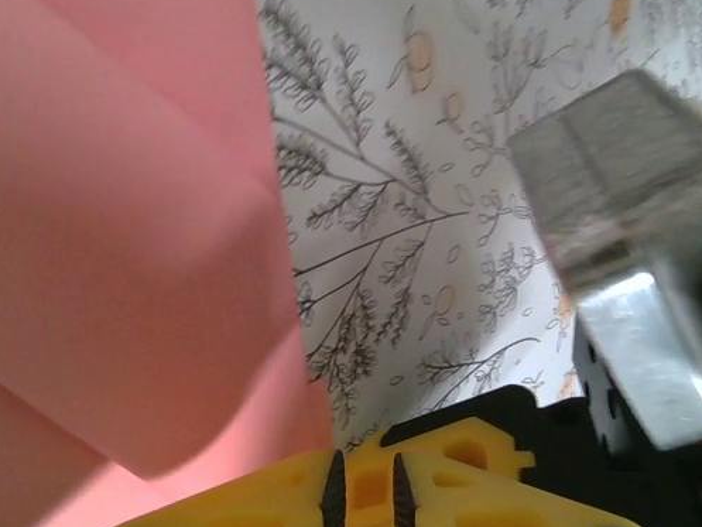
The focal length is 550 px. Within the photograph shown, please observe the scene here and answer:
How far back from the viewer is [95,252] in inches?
3.38

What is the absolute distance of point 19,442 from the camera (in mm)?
83

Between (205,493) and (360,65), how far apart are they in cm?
9.0

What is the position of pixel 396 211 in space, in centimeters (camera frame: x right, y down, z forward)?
(1.1, -1.3, 13.8)

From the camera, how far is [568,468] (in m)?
0.106

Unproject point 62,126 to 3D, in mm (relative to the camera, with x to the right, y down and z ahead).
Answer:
(-41, -20, 79)

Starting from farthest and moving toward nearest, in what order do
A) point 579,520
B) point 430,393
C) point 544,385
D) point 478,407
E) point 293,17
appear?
point 544,385
point 430,393
point 478,407
point 293,17
point 579,520

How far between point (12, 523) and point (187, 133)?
0.221 ft

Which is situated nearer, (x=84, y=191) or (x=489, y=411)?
(x=84, y=191)

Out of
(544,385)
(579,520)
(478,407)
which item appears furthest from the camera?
(544,385)

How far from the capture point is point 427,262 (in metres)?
0.152

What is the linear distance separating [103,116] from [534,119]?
14.0 centimetres

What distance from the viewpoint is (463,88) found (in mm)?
148

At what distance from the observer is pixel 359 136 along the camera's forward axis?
123 millimetres

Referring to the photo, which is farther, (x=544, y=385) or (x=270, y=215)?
(x=544, y=385)

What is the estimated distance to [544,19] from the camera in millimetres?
172

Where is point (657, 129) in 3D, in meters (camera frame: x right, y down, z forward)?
(0.038, -0.017, 0.067)

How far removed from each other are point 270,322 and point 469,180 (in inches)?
3.05

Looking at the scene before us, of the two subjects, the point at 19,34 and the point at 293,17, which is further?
the point at 293,17

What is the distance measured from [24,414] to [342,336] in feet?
0.226

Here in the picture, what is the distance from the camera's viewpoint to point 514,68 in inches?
6.49

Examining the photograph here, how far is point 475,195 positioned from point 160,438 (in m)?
0.109

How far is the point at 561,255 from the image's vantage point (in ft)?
0.209
